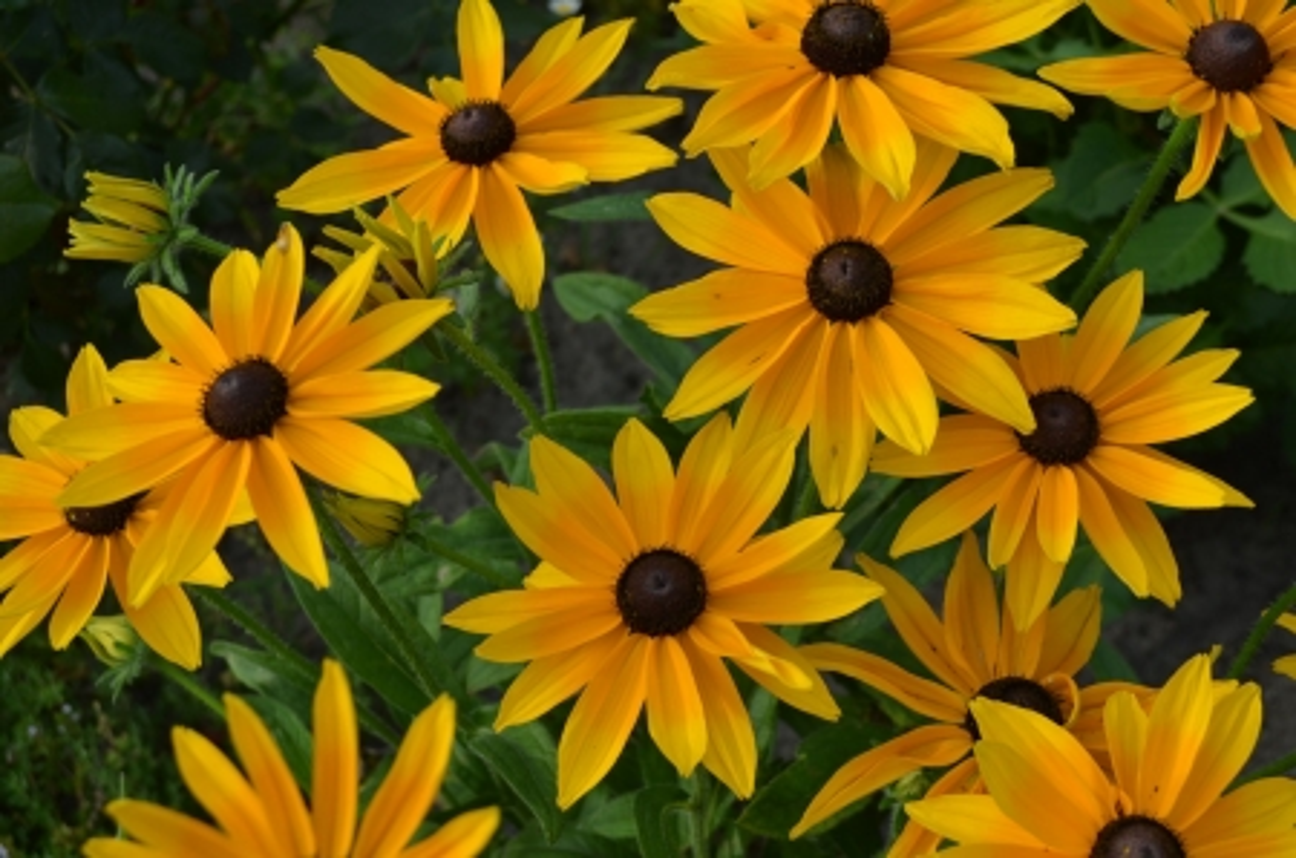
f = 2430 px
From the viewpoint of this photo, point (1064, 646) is 52 cm away.
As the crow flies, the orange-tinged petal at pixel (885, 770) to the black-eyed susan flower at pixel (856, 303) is 9 cm.
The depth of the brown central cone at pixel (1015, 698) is 50 cm.
